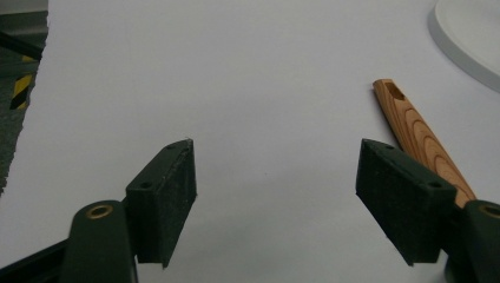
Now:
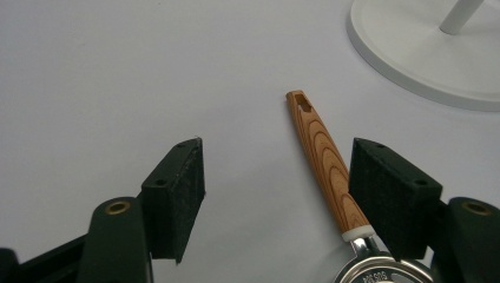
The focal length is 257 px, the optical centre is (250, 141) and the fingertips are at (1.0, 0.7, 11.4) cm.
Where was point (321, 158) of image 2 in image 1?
[422, 146]
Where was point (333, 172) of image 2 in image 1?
[438, 162]
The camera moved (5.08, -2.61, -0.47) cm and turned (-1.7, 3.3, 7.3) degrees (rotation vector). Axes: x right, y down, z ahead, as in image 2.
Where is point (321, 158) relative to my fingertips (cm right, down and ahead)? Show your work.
In image 1: (422, 146)
Lens distortion: small
With the camera's turn undone = (422, 146) rotated by (1.7, -3.3, -7.3) degrees = (400, 118)
Parallax in x = 400 - 321 = 79 px
Pixels from centre = 400 - 250 = 150 px
Depth = (focal length × move right - pixels from centre × move ahead) / parallax = (257 × 5.08 - 150 × (-0.47)) / 79 = (1305.56 - (-70.5)) / 79 = 1376.06 / 79 = 17.4 cm
Right of the camera = (x - centre x) × depth / focal length = (321 - 250) × 17.4 / 257 = 4.8 cm
Down from the camera = (y - centre y) × depth / focal length = (158 - 141) × 17.4 / 257 = 1.2 cm
Offset = (right, down, depth) - fingertips = (4.8, 1.2, 17.4) - (1.0, 0.7, 11.4) = (3.8, 0.5, 6.0) cm
Between the fingers? no
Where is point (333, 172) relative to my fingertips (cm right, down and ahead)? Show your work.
In image 1: (438, 162)
Lens distortion: small
With the camera's turn undone = (438, 162) rotated by (1.7, -3.3, -7.3) degrees = (417, 132)
Parallax in x = 417 - 333 = 84 px
Pixels from centre = 417 - 250 = 167 px
Depth = (focal length × move right - pixels from centre × move ahead) / parallax = (257 × 5.08 - 167 × (-0.47)) / 84 = (1305.56 - (-78.49)) / 84 = 1384.05 / 84 = 16.5 cm
Right of the camera = (x - centre x) × depth / focal length = (333 - 250) × 16.5 / 257 = 5.3 cm
Down from the camera = (y - centre y) × depth / focal length = (172 - 141) × 16.5 / 257 = 2.0 cm
Offset = (right, down, depth) - fingertips = (5.3, 2.0, 16.5) - (1.0, 0.7, 11.4) = (4.3, 1.3, 5.1) cm
Between the fingers? no
